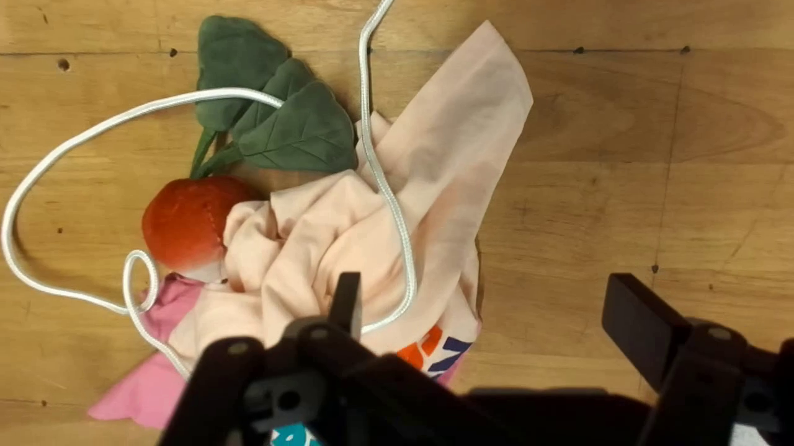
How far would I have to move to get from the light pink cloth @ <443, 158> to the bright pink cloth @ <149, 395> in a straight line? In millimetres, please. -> 315 mm
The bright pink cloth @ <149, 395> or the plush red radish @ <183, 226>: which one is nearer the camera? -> the plush red radish
